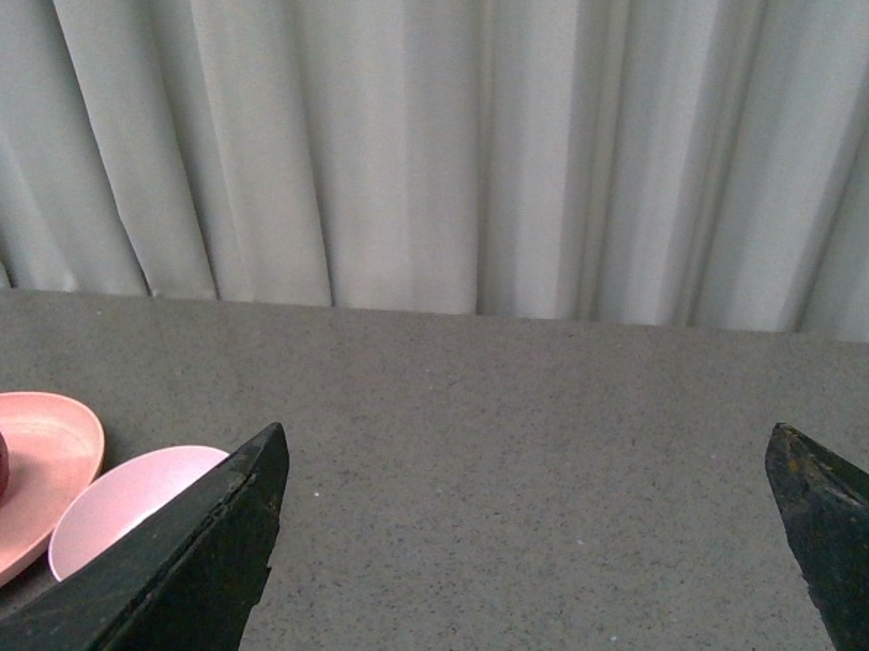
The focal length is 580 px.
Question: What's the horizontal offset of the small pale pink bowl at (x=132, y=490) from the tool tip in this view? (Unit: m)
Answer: left: 0.258

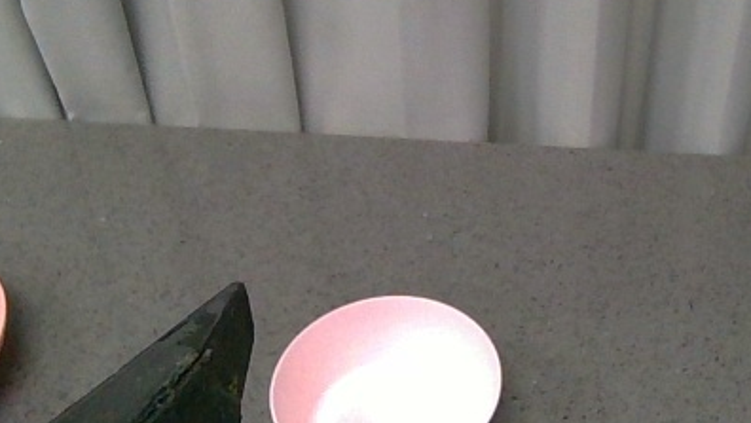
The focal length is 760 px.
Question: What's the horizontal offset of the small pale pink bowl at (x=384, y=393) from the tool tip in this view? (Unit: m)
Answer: left: 0.069

